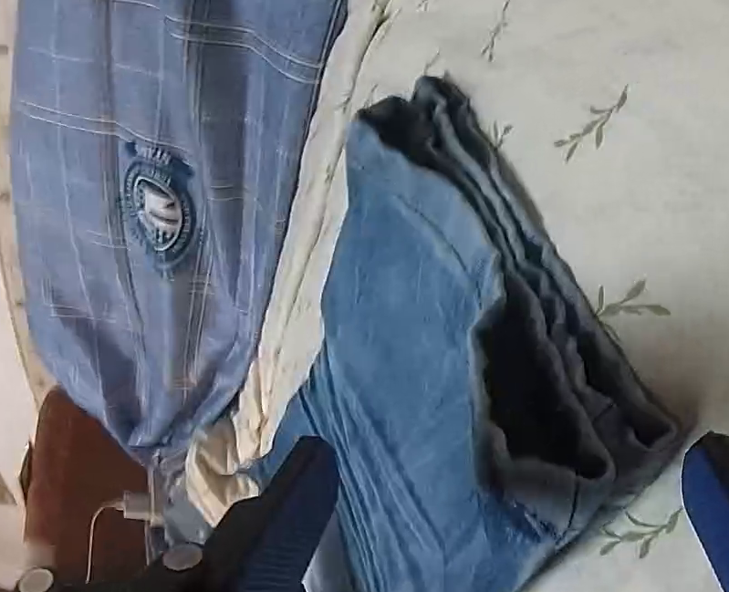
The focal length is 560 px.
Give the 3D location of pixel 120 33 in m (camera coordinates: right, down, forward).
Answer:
(-0.268, -0.261, 0.499)

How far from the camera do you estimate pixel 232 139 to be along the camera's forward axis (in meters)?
0.53

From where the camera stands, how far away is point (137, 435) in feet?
2.87

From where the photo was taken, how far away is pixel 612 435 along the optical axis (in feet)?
0.40

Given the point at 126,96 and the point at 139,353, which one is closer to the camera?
the point at 126,96

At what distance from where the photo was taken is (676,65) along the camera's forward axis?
0.381 feet

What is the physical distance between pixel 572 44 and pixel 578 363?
0.327 feet

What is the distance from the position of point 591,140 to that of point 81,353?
0.86 meters

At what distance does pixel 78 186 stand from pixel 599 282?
678 mm

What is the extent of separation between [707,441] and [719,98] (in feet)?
0.26

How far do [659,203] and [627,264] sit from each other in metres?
0.02

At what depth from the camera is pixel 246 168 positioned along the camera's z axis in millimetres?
541

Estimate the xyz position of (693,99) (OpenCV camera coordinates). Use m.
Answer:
(0.077, -0.048, 0.112)

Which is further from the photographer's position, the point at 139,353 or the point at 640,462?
the point at 139,353

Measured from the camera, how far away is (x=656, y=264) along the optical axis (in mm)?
123

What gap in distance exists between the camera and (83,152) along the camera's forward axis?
608mm

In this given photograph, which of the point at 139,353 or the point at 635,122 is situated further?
the point at 139,353

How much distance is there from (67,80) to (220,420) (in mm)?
503

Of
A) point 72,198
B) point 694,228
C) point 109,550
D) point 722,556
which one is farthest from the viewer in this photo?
point 109,550

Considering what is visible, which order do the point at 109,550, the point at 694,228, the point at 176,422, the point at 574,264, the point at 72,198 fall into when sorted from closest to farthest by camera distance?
the point at 694,228 < the point at 574,264 < the point at 72,198 < the point at 176,422 < the point at 109,550

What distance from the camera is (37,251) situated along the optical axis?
734mm

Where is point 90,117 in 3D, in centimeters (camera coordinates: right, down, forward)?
(-33.0, -19.8, 57.5)

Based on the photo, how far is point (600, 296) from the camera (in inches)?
5.50
